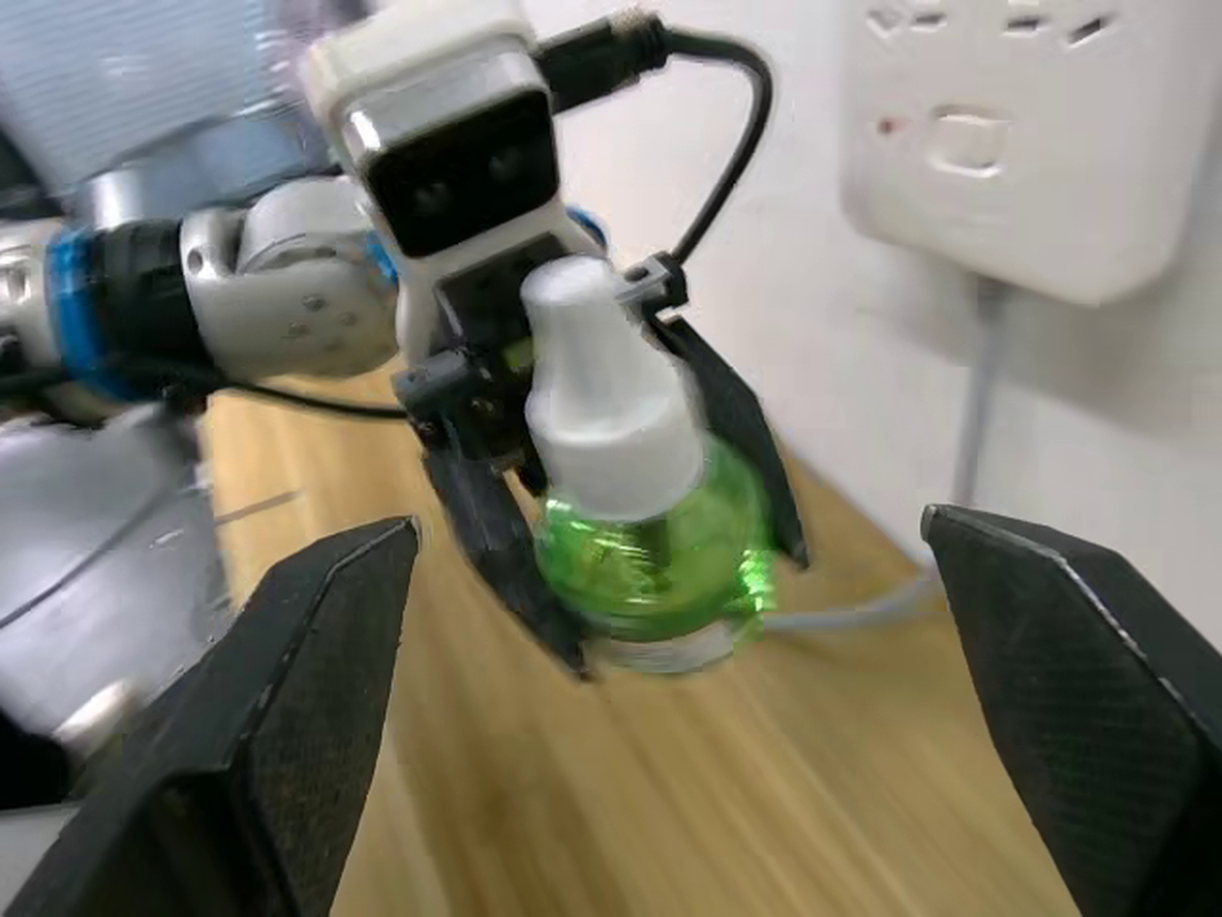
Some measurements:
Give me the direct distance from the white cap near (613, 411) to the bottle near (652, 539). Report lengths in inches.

approximately 1.1 in

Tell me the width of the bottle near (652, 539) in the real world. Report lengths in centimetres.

approximately 3.8 cm

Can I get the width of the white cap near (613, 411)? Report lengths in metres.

approximately 0.029 m

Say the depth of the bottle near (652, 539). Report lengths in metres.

approximately 0.139 m

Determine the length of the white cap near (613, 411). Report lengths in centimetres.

approximately 4.8 cm

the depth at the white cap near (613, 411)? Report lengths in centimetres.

approximately 12.7 cm

